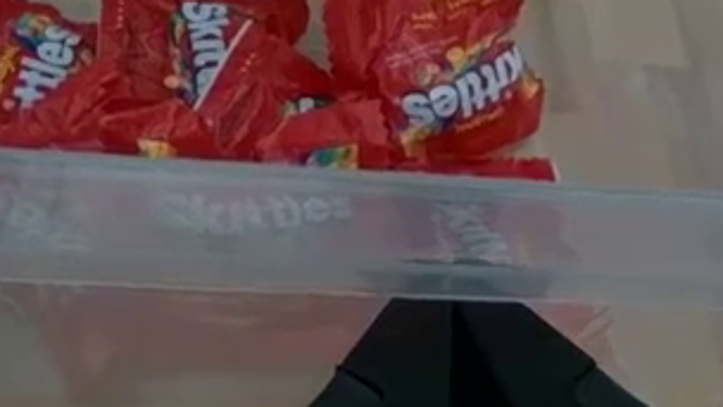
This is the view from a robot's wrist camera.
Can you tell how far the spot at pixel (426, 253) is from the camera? 10.6 centimeters.
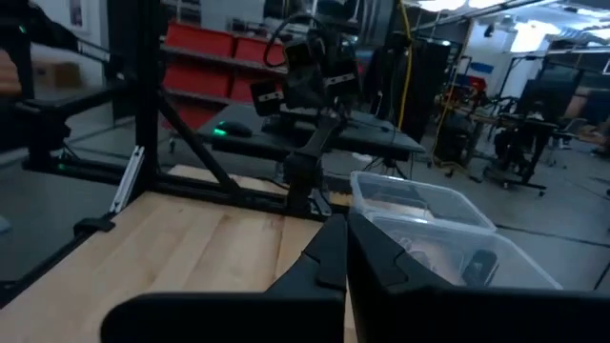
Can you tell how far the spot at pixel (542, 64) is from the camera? 452.4 centimeters.
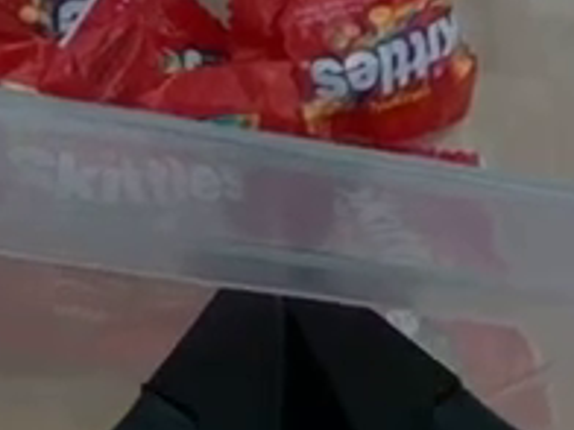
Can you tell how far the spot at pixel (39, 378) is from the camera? 21.6 centimeters.
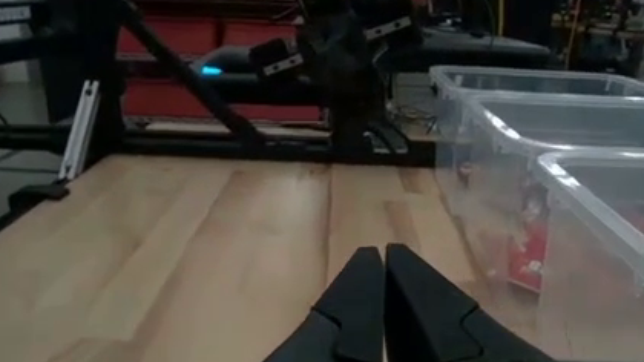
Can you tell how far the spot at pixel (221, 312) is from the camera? 39.3 centimeters.
